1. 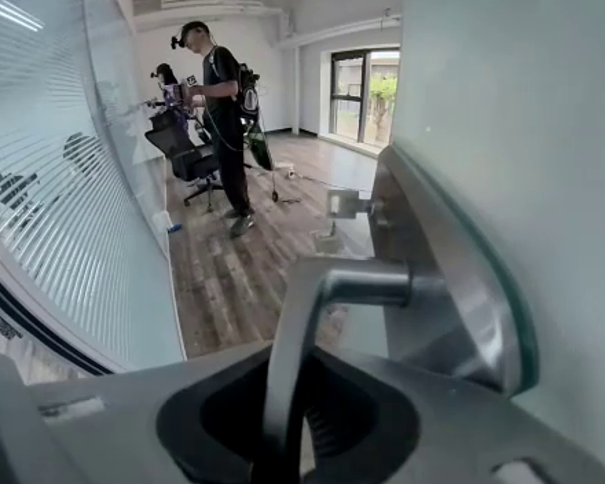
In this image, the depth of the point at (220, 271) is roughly 1.4 meters.
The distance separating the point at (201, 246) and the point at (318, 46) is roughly 4.2 meters.
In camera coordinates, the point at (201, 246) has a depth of 1.6 meters.
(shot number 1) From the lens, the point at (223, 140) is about 1.4 meters away.
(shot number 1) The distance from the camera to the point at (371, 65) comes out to 2.7 meters.
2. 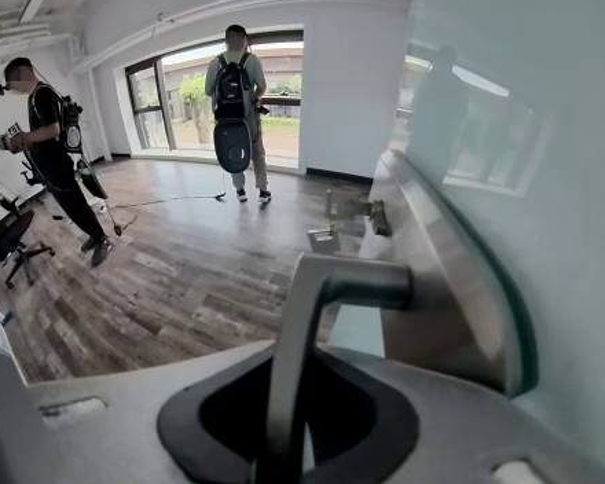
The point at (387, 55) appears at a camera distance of 1.5 meters.
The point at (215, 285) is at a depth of 1.3 meters.
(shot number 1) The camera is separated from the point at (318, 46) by 3.0 meters.
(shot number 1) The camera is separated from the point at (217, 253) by 1.6 meters.
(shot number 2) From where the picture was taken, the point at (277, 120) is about 2.5 meters away.
